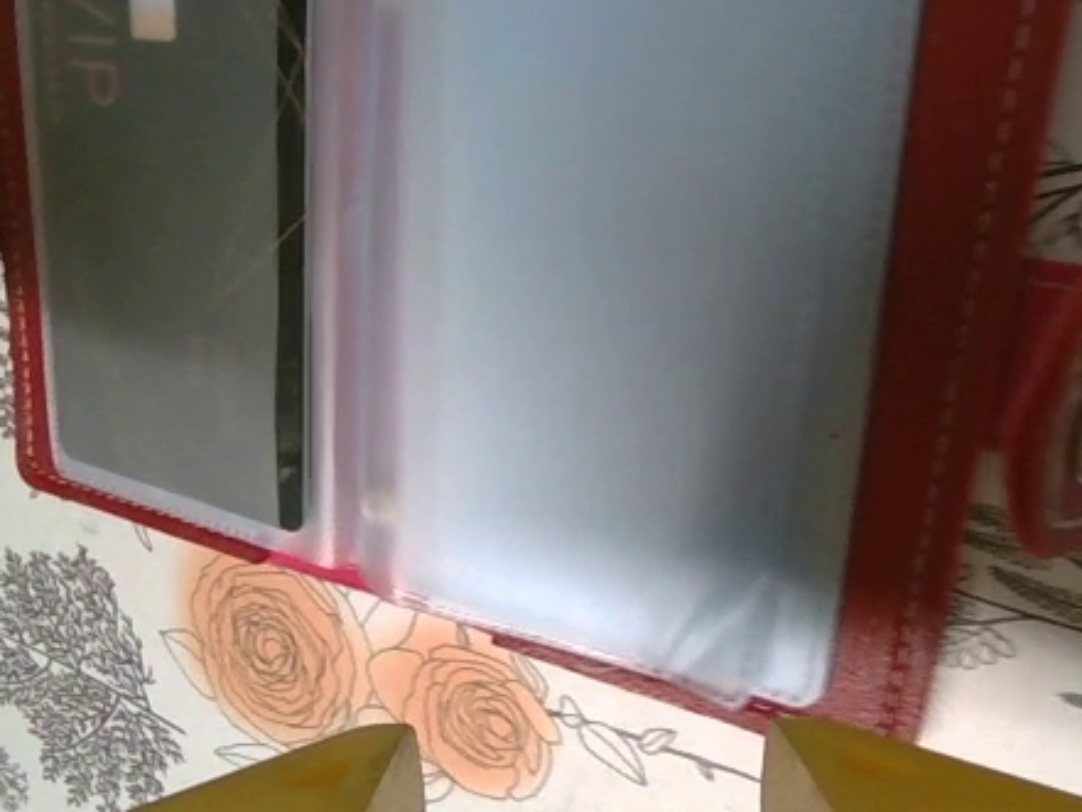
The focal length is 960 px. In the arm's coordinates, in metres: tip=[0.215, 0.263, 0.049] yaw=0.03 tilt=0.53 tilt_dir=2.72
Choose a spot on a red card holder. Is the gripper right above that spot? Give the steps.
Red card holder: pixel (997, 344)
Where the gripper would land: (708, 629)
Error right in the picture ≈ 0.031 m
Error up in the picture ≈ 0.038 m
Picture right, in the arm's axes = (cos(yaw), sin(yaw)) = (cos(0.03), sin(0.03)) = (1.000, 0.030)
Picture up, in the arm's axes = (-sin(yaw), cos(yaw)) = (-0.030, 1.000)
Move = error right × picture right + error up × picture up = 0.031 × (1.000, 0.030) + 0.038 × (-0.030, 1.000) = (0.030, 0.039) m
Target = tip + move = (0.215, 0.263) + (0.030, 0.039) = (0.245, 0.302) m
Distance to move = √(0.030² + 0.039²) = 0.049 m
Lined up (within 0.02 m)? 0.049 ≥ 0.02, so no
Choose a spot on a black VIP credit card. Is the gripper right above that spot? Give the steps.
Black VIP credit card: pixel (163, 30)
Where the gripper would land: (708, 629)
Error right in the picture ≈ -0.079 m
Error up in the picture ≈ 0.077 m
Picture right, in the arm's axes = (cos(yaw), sin(yaw)) = (cos(0.03), sin(0.03)) = (1.000, 0.030)
Picture up, in the arm's axes = (-sin(yaw), cos(yaw)) = (-0.030, 1.000)
Move = error right × picture right + error up × picture up = -0.079 × (1.000, 0.030) + 0.077 × (-0.030, 1.000) = (-0.081, 0.075) m
Target = tip + move = (0.215, 0.263) + (-0.081, 0.075) = (0.134, 0.338) m
Distance to move = √((-0.081)² + 0.075²) = 0.110 m
Lined up (within 0.02 m)? 0.110 ≥ 0.02, so no
